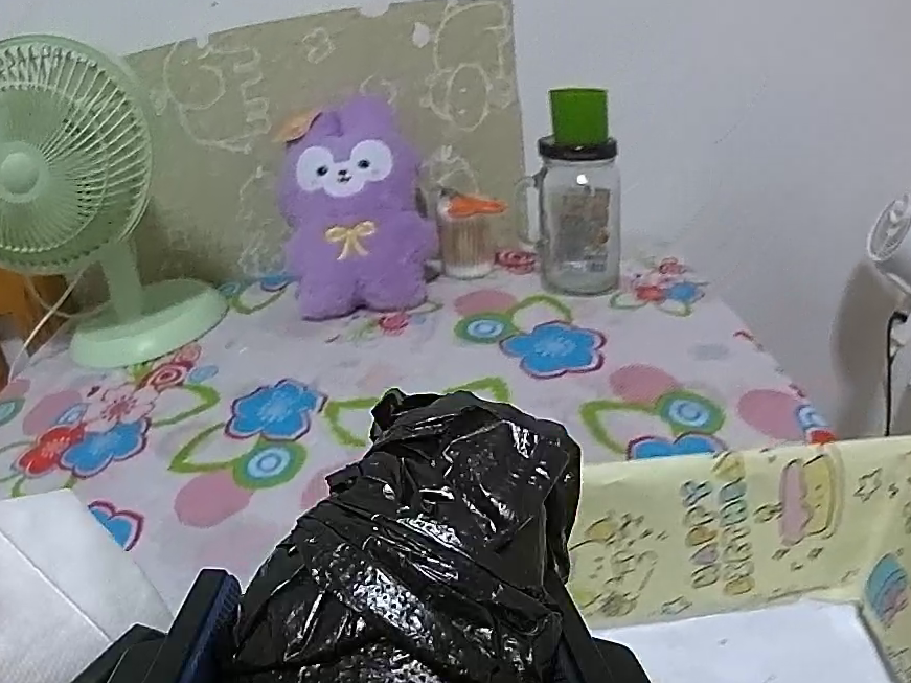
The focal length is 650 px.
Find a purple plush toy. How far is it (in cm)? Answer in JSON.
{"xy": [362, 242], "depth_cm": 56.4}
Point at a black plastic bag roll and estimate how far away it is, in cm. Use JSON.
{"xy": [396, 629], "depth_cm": 8.9}
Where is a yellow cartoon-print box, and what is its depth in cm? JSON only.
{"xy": [873, 525], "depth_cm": 21.8}
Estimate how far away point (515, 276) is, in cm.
62.6
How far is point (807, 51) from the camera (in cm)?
52.4
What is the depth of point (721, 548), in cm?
22.9
